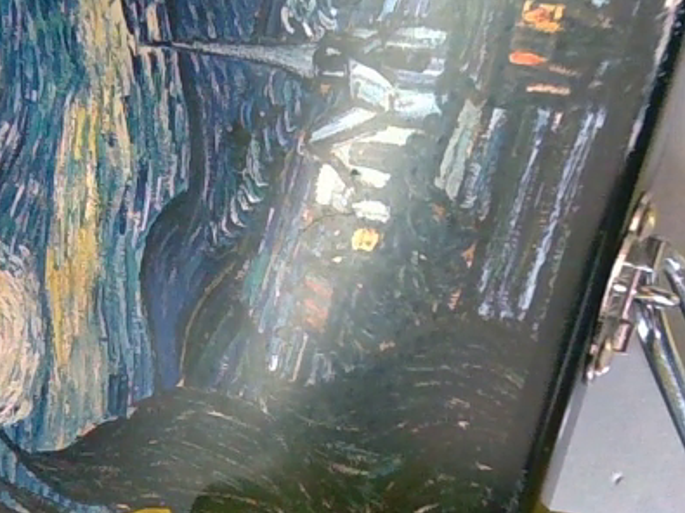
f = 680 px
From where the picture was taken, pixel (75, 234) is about 98 mm away.
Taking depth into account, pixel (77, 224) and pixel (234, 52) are 34 mm apart.
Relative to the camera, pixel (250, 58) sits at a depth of 87 mm.
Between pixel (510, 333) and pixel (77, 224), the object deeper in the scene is pixel (77, 224).
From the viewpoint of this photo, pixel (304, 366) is 85 mm away.
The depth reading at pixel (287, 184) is 85 mm.
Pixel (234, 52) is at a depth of 87 mm.
